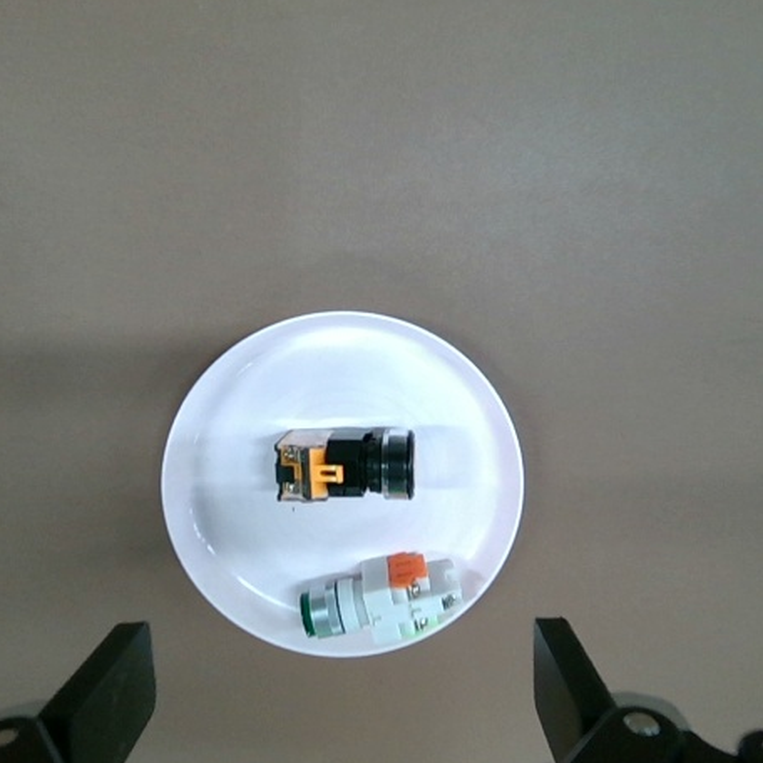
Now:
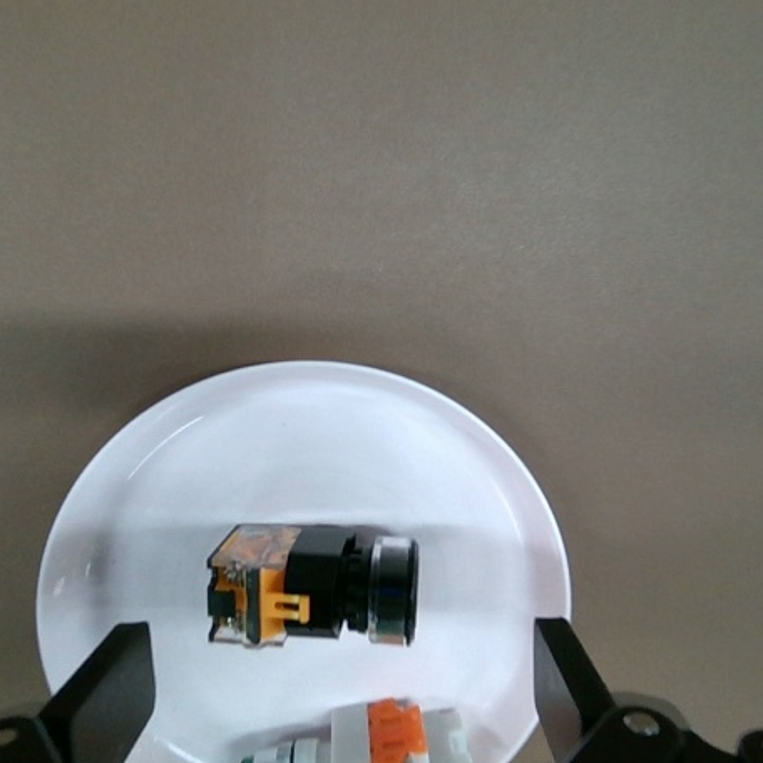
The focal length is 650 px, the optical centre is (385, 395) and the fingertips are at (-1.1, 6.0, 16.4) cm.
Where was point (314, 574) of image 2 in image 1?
[345, 452]
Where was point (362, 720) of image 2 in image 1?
[383, 564]
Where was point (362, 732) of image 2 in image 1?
[383, 569]
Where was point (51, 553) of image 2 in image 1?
[169, 448]
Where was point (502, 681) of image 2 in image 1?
[481, 536]
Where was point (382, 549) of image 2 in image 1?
[389, 437]
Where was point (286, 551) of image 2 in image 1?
[325, 439]
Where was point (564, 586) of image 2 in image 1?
[519, 464]
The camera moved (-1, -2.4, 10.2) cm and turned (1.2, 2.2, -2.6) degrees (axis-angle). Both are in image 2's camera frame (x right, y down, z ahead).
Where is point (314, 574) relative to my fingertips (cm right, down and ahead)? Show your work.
Match in image 1: (345, 452)
Lens distortion: small
With the camera's turn undone = (345, 452) rotated by (-1.2, -2.2, 2.6) degrees = (317, 463)
Parallax in y = 463 - 574 = -111 px
Pixels from centre = 463 - 395 = 68 px
Depth = (focal length * move down - pixels from centre * move ahead) / parallax = (650 * (-2.4) - 68 * 10.2) / (-111) = (-1560 - 693.6) / (-111) = -2253.6 / (-111) = 20.3 cm
Right of the camera = (x - centre x) * depth / focal length = (314 - 385) * 20.3 / 650 = -2.2 cm
Down from the camera = (y - centre y) * depth / focal length = (574 - 395) * 20.3 / 650 = 5.6 cm
Offset = (right, down, depth) - fingertips = (-2.2, 5.6, 20.3) - (-1.1, 6.0, 16.4) = (-1.1, -0.4, 3.9) cm
Between the fingers? no
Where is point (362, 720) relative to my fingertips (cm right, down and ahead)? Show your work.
Match in image 1: (383, 564)
Lens distortion: small
With the camera's turn undone = (383, 564) rotated by (-1.2, -2.2, 2.6) degrees = (350, 578)
Parallax in y = 578 - 720 = -142 px
Pixels from centre = 578 - 395 = 183 px
Depth = (focal length * move down - pixels from centre * move ahead) / parallax = (650 * (-2.4) - 183 * 10.2) / (-142) = (-1560 - 1866.6) / (-142) = -3426.6 / (-142) = 24.1 cm
Right of the camera = (x - centre x) * depth / focal length = (362 - 385) * 24.1 / 650 = -0.9 cm
Down from the camera = (y - centre y) * depth / focal length = (720 - 395) * 24.1 / 650 = 12.1 cm
Offset = (right, down, depth) - fingertips = (-0.9, 12.1, 24.1) - (-1.1, 6.0, 16.4) = (0.2, 6.1, 7.7) cm
Between the fingers? no
